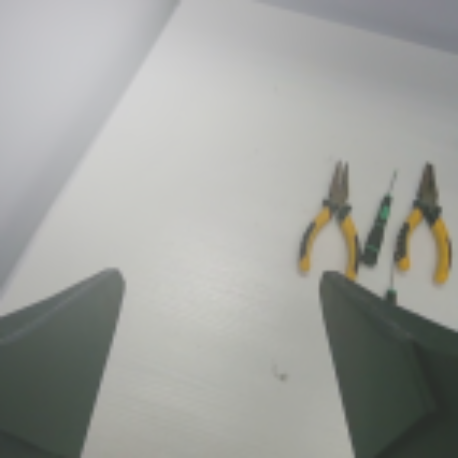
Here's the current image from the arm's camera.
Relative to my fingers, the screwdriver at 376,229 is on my right.
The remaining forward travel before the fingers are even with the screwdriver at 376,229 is 19.1 centimetres.
